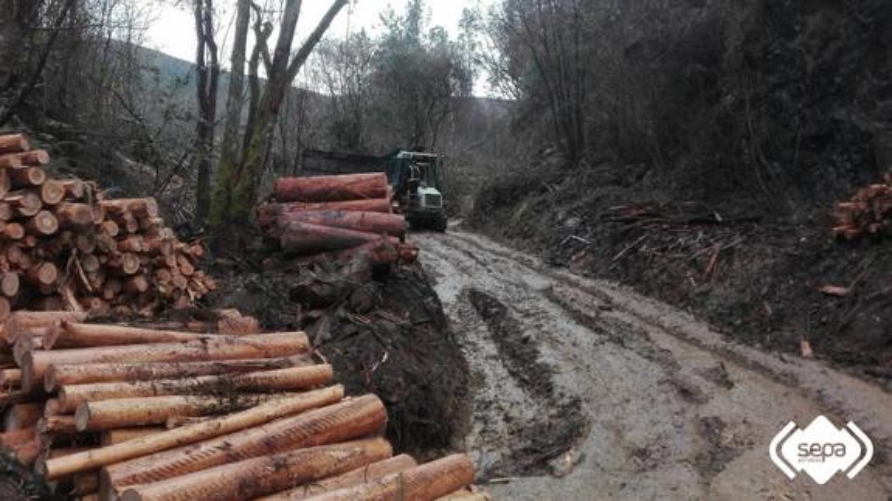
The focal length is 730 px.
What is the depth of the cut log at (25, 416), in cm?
474.6
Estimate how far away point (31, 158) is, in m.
6.996
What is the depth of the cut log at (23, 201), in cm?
673.8
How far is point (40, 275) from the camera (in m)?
6.879
